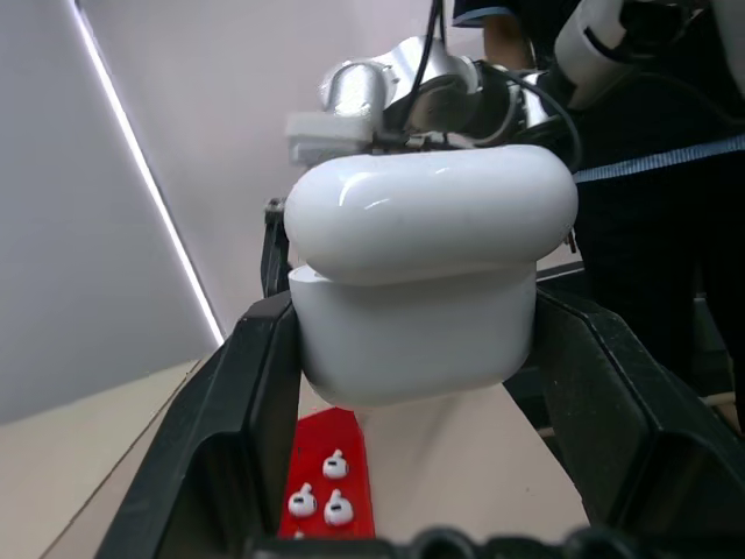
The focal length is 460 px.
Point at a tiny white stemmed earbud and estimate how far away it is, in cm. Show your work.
Pixel: (338, 511)
Opposite edges: (325, 521), (347, 500)
Apparent size = √((347 − 325)² + (521 − 500)²) = 30 px
Physical size ≈ 1.7 cm
Depth = focal length × physical size ÷ apparent size = 460 × 1.7 ÷ 30 = 26.1 cm
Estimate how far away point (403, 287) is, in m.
0.08
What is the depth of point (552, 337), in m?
0.08
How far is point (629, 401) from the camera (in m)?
0.06
